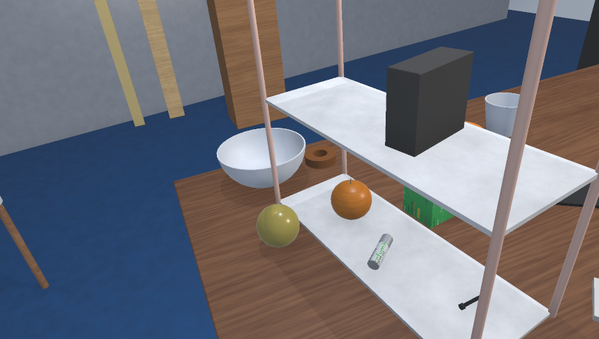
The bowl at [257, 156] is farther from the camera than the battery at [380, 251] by 30 cm.
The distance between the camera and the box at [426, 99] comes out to 43 cm.
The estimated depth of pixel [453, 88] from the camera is 45 cm.
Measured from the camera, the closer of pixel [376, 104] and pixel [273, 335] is pixel [273, 335].
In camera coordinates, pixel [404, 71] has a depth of 42 cm.
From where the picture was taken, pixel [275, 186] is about 74 cm away.
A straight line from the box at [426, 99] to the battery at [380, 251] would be 26 cm long.
